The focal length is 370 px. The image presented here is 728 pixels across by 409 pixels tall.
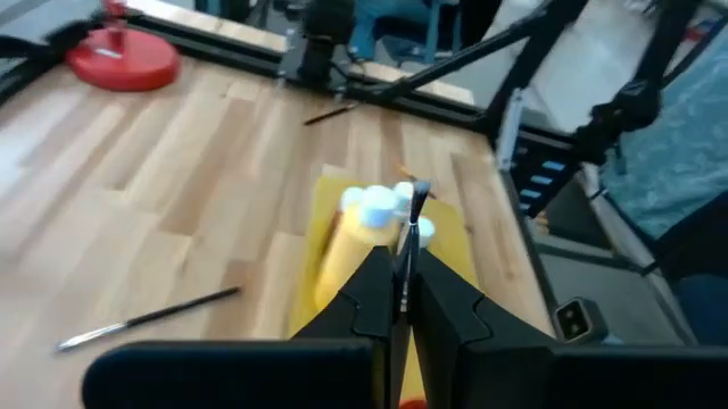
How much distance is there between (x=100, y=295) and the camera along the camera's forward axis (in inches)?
13.33

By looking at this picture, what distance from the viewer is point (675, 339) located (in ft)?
5.593

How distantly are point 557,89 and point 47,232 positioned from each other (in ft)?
12.863

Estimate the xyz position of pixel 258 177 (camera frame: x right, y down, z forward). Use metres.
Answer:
(-0.145, -0.040, 0.497)

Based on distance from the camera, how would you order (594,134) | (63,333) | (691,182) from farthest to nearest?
(691,182) > (594,134) > (63,333)

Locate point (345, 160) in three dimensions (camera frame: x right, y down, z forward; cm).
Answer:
(-3.3, -7.3, 57.4)

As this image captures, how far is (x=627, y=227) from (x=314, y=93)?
223.9 centimetres

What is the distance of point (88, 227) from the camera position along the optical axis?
38.0 cm

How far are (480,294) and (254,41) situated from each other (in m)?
0.785

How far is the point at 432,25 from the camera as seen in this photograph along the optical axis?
1833 mm

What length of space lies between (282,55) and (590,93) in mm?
3804

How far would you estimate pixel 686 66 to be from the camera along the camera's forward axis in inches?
80.36

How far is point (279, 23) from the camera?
2.558 metres

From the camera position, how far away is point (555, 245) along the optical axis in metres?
1.930

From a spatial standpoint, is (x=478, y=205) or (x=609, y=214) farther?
(x=609, y=214)

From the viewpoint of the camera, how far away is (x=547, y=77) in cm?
358.9

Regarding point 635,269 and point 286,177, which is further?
point 635,269
